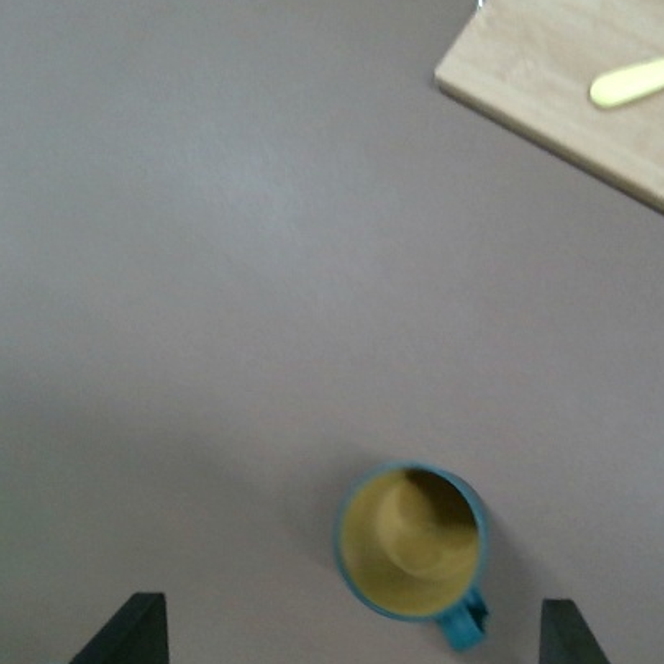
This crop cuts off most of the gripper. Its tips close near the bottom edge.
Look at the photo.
- end effector approach distance the cup near (410, 525) (inches): 10.4
- the cup near (410, 525) offset from gripper (L/R) (inches; count right as positive): +0.8
